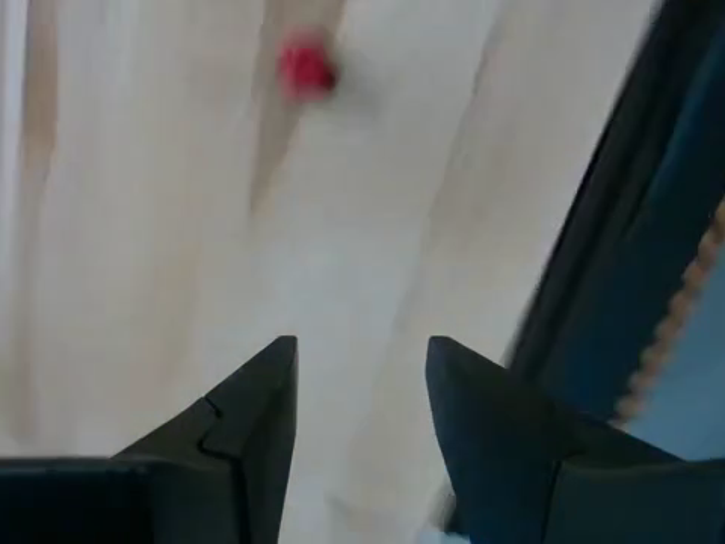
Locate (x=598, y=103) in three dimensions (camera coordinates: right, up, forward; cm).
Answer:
(8.6, 6.2, 18.6)

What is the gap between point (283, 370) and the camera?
0.09 m

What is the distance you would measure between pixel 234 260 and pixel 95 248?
65 millimetres

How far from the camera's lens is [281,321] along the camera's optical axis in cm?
21.8

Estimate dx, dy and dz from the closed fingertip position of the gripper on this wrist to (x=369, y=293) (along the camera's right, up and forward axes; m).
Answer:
(0.000, 0.011, 0.103)

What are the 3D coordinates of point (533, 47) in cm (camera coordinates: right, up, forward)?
(6.1, 8.1, 18.1)

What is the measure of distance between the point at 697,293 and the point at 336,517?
192 millimetres

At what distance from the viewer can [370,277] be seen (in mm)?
210

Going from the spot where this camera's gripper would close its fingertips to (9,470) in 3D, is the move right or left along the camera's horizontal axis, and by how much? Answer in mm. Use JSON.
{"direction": "left", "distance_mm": 27}

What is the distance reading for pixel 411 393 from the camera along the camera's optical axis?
0.23 metres

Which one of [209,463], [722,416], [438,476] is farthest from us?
[438,476]

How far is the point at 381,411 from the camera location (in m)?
0.23

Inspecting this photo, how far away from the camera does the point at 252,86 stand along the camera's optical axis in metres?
0.19

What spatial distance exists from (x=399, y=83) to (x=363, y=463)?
174 millimetres

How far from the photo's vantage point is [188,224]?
0.21 m

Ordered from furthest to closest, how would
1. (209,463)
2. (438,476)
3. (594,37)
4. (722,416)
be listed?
(438,476) > (722,416) > (594,37) > (209,463)

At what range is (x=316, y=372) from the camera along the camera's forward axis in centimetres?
22.5

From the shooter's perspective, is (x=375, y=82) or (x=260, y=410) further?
(x=375, y=82)

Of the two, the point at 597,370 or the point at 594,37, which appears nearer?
the point at 594,37

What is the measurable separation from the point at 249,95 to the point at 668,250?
6.65 inches

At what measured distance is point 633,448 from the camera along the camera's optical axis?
6.4 centimetres

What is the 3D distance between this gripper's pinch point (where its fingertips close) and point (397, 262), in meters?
0.10

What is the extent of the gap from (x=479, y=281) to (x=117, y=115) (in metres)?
0.17

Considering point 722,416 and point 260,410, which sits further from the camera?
point 722,416

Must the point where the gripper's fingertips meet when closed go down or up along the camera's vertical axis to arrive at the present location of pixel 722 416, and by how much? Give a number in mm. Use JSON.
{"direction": "down", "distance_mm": 36}

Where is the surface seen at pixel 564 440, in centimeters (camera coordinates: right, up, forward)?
(2.6, -2.2, 6.5)

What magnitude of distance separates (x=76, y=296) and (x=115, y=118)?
86mm
